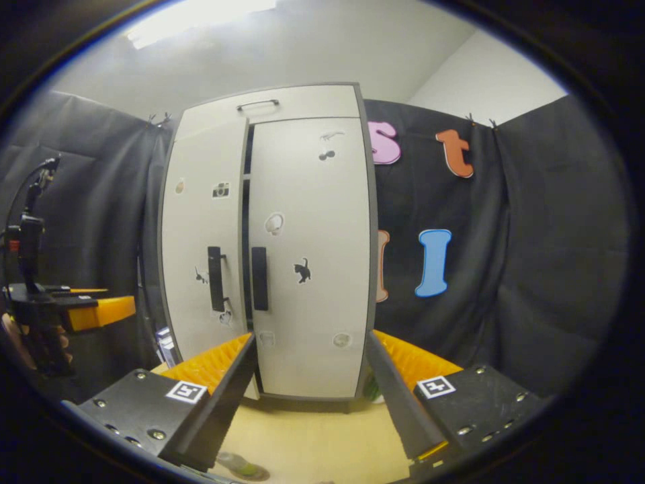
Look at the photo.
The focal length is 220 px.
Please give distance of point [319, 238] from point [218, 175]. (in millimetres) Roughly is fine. about 272 mm
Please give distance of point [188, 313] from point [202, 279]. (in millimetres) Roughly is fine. about 125 mm
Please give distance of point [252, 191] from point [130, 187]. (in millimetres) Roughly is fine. about 730 mm
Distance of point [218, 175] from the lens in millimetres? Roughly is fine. about 413 mm
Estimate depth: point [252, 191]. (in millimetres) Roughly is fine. about 451 mm
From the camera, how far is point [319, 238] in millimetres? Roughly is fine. about 446 mm
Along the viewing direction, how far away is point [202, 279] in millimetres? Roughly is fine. about 426 mm
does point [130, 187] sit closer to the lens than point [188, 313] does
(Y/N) N
